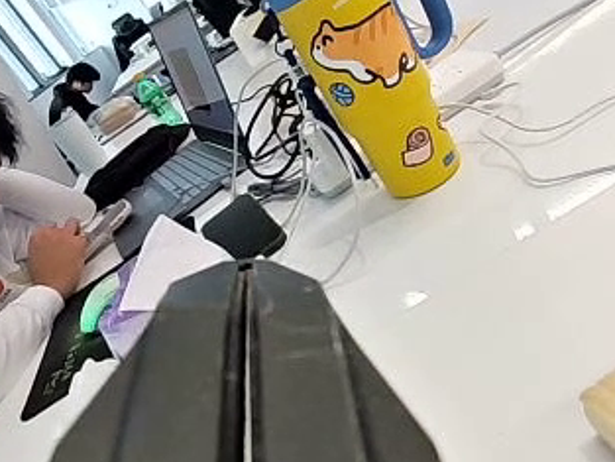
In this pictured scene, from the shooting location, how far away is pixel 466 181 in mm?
510

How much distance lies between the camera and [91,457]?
0.058 metres

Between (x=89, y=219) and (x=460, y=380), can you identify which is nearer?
(x=460, y=380)

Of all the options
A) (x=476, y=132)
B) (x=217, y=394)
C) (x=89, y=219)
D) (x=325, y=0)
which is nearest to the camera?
(x=217, y=394)

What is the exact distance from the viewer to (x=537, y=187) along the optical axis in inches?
17.85

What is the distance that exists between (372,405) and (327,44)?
0.432m

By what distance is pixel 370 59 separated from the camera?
47.1cm

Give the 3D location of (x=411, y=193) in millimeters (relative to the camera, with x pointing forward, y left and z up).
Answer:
(537, -90, 33)

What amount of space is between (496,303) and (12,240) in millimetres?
961

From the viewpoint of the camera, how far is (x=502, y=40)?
0.705 metres

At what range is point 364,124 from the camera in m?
0.504

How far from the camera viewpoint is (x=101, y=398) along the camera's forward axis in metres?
0.064

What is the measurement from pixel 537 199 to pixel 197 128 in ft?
2.502

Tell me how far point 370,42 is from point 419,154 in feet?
0.344

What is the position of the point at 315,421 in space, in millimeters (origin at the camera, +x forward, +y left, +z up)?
(62, -1, -20)

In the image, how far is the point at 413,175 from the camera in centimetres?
52.5

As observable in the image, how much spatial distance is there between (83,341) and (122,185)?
535 millimetres

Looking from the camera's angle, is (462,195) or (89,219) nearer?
(462,195)

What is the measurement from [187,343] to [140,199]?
1.002 metres

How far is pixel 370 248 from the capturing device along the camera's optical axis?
509 millimetres

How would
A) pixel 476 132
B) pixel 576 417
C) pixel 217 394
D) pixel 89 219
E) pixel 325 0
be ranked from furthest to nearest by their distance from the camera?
pixel 89 219, pixel 476 132, pixel 325 0, pixel 576 417, pixel 217 394

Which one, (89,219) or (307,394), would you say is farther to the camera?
(89,219)

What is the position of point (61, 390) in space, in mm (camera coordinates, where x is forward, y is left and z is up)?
(608, 262, -171)
